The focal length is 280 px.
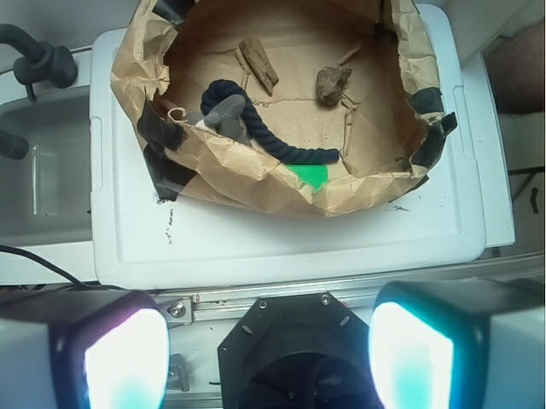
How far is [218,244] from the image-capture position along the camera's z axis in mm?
288

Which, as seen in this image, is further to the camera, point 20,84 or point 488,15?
point 20,84

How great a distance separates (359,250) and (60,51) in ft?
1.279

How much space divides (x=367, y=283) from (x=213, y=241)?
16.1cm

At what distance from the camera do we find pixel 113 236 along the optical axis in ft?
0.956

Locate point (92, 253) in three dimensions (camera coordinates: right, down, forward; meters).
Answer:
(-0.179, 0.048, 0.295)

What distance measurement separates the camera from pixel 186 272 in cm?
28.7

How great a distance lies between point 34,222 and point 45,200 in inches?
1.12

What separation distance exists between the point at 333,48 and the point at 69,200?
0.336 meters

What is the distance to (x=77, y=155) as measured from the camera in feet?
1.005

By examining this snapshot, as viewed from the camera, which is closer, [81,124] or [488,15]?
[488,15]

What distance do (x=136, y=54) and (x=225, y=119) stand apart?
0.284ft

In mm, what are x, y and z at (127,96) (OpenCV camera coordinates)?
(-94, -80, 196)

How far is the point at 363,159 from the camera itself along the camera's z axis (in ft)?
0.948

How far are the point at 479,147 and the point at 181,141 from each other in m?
0.306

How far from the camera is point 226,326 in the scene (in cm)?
28.2

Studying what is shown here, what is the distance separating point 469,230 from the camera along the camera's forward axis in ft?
0.917

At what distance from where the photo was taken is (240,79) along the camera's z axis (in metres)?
0.301

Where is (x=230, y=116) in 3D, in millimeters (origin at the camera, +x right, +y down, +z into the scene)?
(-26, -83, 252)

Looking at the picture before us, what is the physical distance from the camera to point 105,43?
310mm
